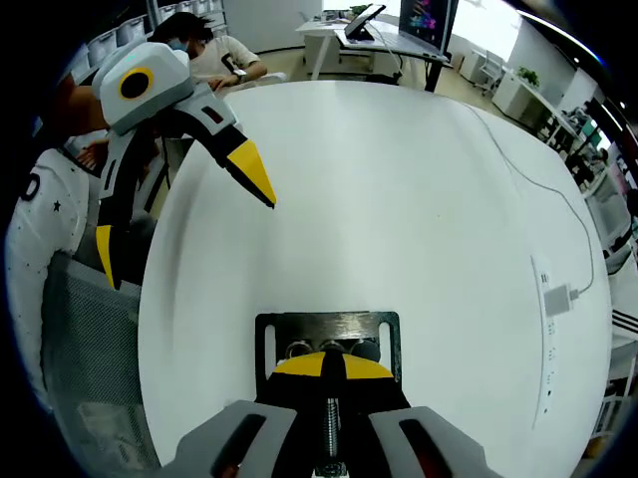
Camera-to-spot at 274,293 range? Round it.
roughly 20cm

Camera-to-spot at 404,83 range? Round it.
roughly 141cm

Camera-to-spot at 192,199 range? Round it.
roughly 25cm

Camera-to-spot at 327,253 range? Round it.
roughly 22cm

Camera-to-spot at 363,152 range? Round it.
roughly 27cm

